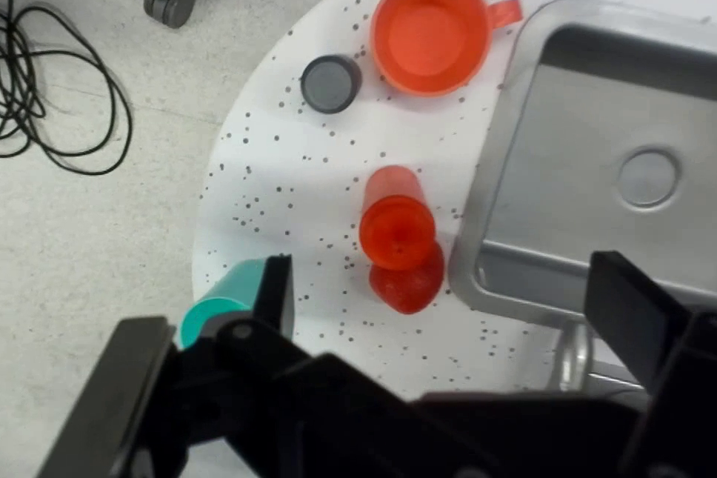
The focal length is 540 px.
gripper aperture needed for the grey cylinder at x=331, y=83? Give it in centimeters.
Approximately 2.9 centimeters
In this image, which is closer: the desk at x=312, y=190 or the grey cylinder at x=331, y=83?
The grey cylinder
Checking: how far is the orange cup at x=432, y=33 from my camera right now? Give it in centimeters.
Approximately 29.6 centimeters
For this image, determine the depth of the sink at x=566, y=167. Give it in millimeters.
Approximately 371 millimeters
